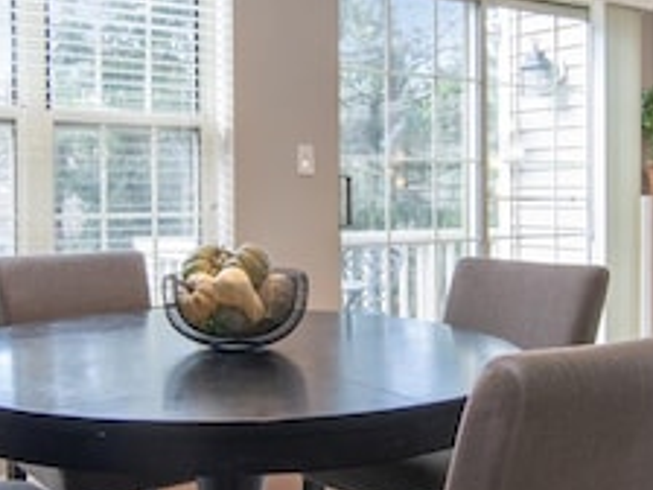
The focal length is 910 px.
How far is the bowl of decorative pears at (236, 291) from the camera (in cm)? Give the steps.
Opposite edges: (164, 298), (308, 298)
Physical size ≈ 27.6 cm
Size in the image = 308 - 164 = 144 px
Distance = focal length * physical size / size in the image = 910 * 27.6 / 144 = 174.4 cm
